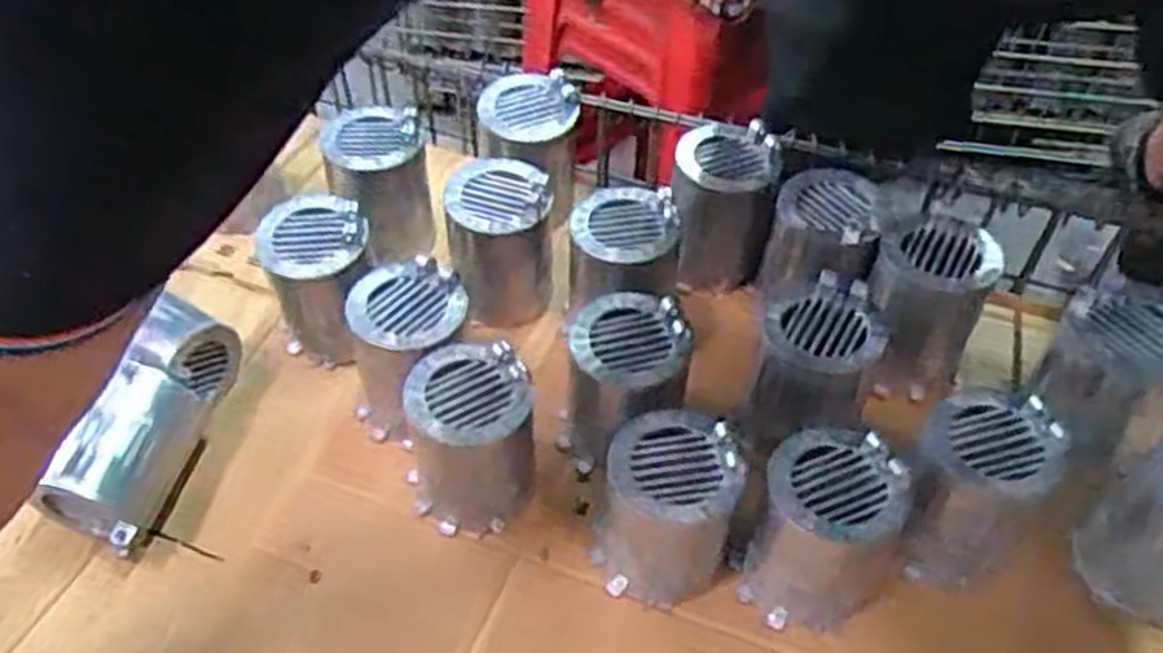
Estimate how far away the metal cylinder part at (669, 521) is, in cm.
62.4
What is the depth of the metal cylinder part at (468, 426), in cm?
65.8
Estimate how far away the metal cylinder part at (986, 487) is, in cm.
62.7
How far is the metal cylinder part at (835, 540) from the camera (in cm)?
61.0
